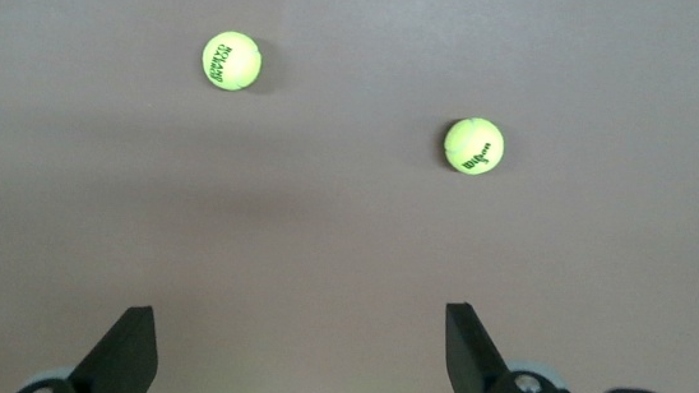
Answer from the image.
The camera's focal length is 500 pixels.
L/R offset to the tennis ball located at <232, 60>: 100 mm left
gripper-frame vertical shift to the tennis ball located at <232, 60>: 96 mm up
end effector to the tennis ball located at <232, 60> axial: 413 mm
